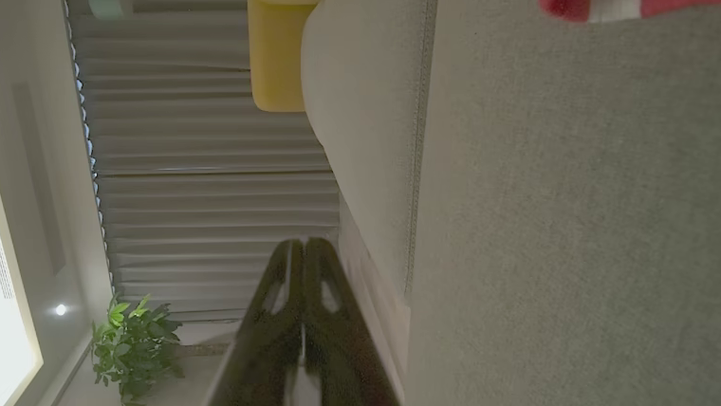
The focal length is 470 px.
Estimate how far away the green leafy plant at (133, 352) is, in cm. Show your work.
Real size ≈ 63.9 cm
Edge pixels: (91, 355), (176, 351)
Size in pixels = √((176 - 91)² + (355 - 351)²) = 85 px
Distance = focal length × real size / size in pixels = 470 × 63.9 / 85 = 353.3 cm
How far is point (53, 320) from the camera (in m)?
3.578
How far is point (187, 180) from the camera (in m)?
3.909
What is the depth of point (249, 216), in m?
4.047
